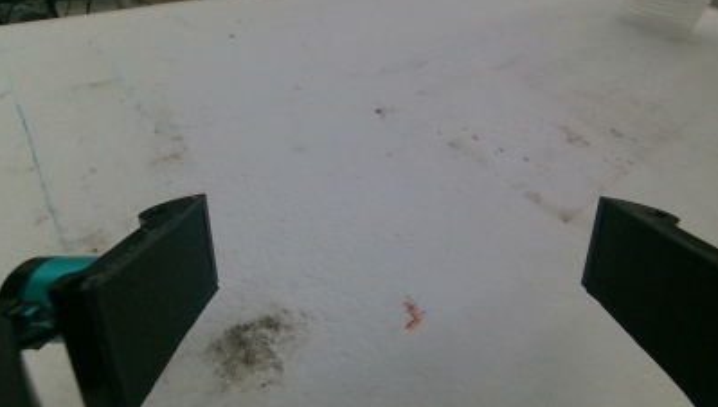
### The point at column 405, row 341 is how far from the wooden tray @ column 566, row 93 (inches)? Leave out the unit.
No wooden tray visible.

### Let me know the depth of the small orange scrap. Measure in inches. Leave out the unit.
5.5

